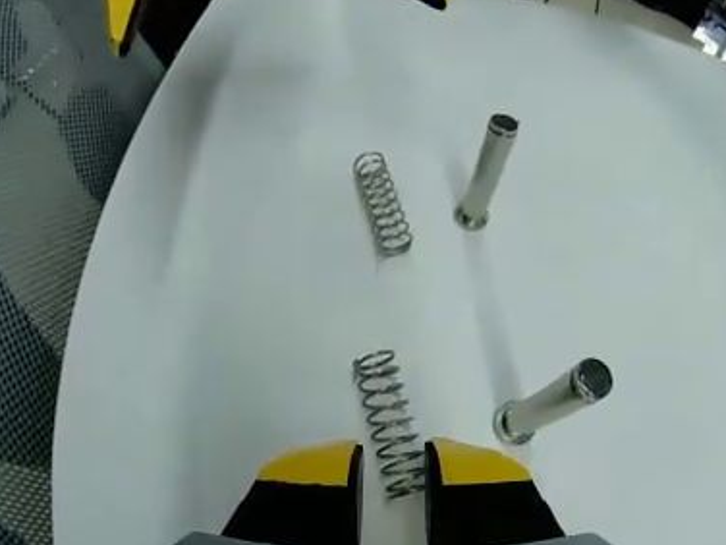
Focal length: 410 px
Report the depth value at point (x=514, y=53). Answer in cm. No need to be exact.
Around 29 cm
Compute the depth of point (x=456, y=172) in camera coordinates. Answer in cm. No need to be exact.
Around 21 cm
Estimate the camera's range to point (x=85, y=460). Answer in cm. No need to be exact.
Around 12 cm
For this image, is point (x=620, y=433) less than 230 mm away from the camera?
Yes
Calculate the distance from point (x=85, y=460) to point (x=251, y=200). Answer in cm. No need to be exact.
Around 14 cm
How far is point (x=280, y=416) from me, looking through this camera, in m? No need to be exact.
Around 0.14 m
